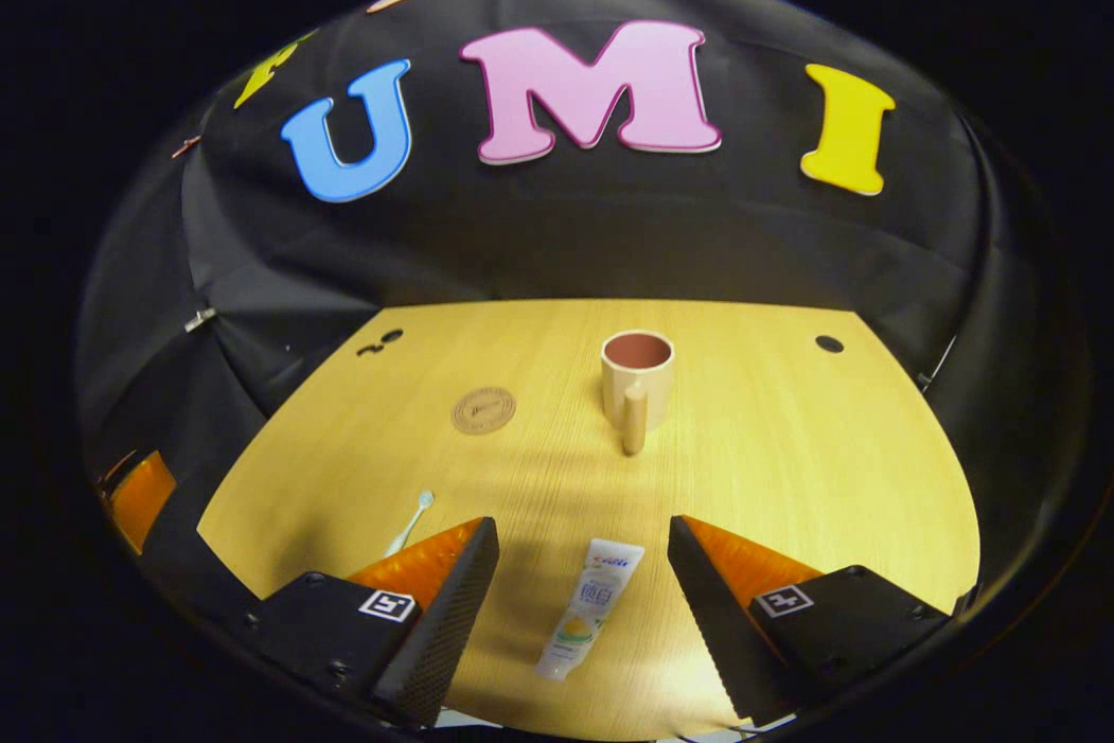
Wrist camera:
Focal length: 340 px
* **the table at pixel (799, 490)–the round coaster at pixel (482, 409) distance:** 39.2 centimetres.
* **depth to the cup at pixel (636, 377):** 32.5 centimetres.
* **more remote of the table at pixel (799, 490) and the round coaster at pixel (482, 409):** The round coaster.
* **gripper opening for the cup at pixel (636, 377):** 7.0 centimetres.
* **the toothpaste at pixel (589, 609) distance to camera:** 21.1 centimetres.
